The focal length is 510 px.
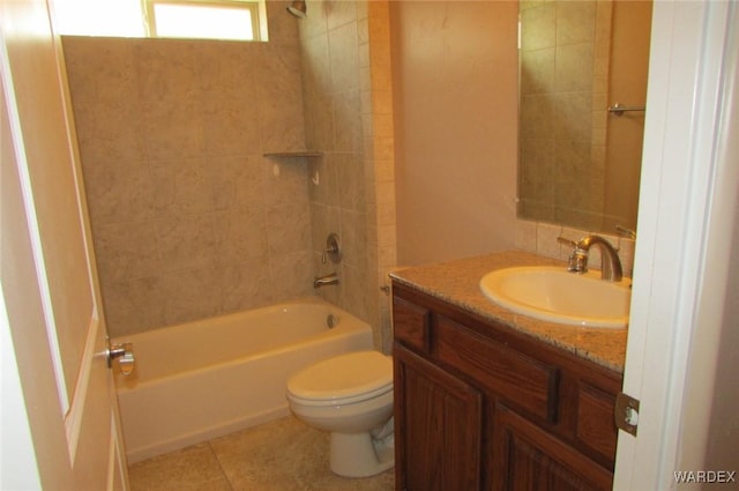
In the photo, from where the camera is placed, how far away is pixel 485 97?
1.89 m

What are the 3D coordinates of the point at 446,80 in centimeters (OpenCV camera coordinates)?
(30, -66, 204)

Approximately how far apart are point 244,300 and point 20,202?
2703mm

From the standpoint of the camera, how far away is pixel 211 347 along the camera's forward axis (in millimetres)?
2992

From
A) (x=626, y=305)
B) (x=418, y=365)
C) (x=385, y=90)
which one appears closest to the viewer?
(x=626, y=305)

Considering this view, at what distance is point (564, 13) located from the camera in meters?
1.59

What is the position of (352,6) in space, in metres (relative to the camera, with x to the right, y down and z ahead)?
(-0.08, -1.08, 2.32)

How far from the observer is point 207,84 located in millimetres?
2795

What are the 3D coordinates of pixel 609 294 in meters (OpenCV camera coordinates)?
(0.66, 0.13, 1.42)

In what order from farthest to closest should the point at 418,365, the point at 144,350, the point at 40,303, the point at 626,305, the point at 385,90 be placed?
the point at 144,350 > the point at 385,90 > the point at 418,365 > the point at 626,305 > the point at 40,303

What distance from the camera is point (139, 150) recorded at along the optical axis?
2707mm

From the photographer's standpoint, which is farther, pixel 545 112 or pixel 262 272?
pixel 262 272

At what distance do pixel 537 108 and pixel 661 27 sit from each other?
3.79 ft

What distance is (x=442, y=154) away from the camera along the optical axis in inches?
83.9

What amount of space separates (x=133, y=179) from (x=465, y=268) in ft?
6.32

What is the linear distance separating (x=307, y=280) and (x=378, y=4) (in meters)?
1.70

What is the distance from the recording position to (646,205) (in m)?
0.66

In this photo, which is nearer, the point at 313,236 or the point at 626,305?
the point at 626,305

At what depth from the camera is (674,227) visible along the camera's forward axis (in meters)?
0.62

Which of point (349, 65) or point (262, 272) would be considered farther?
point (262, 272)

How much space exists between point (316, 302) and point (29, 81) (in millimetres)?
2627

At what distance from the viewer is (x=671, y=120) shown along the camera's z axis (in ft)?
1.99

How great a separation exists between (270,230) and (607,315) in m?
2.12
